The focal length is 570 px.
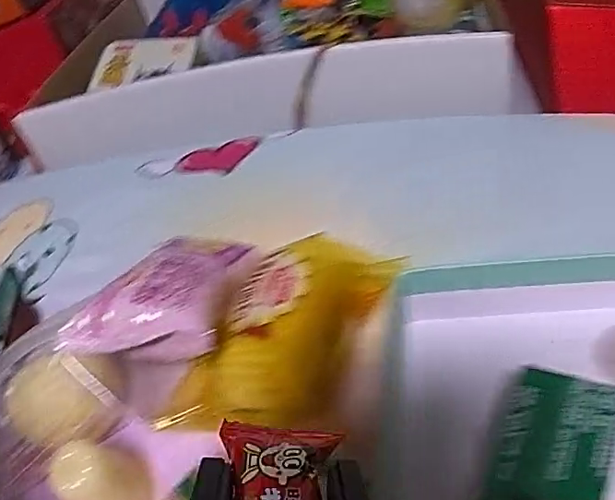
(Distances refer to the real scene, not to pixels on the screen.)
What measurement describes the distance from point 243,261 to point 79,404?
0.323ft

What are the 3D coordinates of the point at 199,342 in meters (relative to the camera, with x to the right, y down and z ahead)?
(-0.040, 0.034, 0.204)

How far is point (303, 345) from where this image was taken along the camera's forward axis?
20.3 cm

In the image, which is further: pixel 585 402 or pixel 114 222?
pixel 114 222

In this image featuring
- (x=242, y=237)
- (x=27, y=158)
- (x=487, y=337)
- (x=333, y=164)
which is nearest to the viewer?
(x=487, y=337)

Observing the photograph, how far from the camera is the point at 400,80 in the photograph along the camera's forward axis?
0.39 metres

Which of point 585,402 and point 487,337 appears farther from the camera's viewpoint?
point 487,337

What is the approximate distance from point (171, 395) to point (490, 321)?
0.14 m

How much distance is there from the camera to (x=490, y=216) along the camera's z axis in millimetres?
290

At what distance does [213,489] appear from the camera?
100mm

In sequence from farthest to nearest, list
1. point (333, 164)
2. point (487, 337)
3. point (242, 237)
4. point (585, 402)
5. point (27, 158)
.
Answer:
point (27, 158) → point (333, 164) → point (242, 237) → point (487, 337) → point (585, 402)

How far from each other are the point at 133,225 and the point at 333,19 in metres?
0.34

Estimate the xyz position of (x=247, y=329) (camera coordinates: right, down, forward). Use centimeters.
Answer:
(-2.2, 2.9, 20.4)

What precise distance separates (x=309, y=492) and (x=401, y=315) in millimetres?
131

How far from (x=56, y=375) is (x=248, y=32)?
0.41 metres

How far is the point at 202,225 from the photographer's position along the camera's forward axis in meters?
0.33

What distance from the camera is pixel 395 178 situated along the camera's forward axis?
327 millimetres

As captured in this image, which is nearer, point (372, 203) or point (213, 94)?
point (372, 203)

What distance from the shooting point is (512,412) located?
0.18 m

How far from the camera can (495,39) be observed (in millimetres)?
356

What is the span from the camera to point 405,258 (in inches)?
11.00

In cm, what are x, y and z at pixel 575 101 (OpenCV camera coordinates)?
(20.5, -11.9, 39.1)
